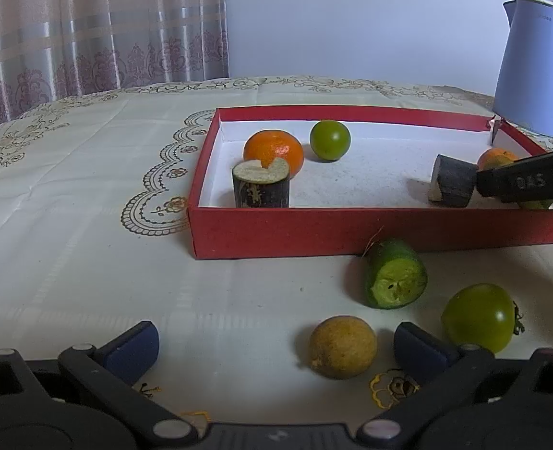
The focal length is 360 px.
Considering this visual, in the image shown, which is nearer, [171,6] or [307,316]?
[307,316]

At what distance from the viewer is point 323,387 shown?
0.128m

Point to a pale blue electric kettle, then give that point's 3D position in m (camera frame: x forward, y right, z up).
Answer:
[542,74], at (0.412, 0.416, 0.242)

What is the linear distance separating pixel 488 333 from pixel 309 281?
91mm

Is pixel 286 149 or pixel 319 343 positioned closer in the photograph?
pixel 319 343

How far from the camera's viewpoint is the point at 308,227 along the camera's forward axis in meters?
0.182

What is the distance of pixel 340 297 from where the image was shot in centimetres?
17.0

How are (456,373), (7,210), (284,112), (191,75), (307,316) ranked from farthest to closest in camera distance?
1. (191,75)
2. (284,112)
3. (7,210)
4. (307,316)
5. (456,373)

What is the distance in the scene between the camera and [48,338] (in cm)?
14.3

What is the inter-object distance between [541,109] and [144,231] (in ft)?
1.913

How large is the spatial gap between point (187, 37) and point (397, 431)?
1.295 metres

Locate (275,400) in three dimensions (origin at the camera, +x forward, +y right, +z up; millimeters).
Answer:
(124, 0, -66)

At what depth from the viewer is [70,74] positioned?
2.497 ft

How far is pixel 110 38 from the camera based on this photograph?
0.781m

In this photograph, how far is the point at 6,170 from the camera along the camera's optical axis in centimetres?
31.4

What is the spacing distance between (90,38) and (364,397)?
1001 mm

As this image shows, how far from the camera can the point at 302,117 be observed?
0.331 metres

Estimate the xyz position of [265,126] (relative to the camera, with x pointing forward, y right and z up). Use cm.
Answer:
(33.0, -1.1, 9.3)
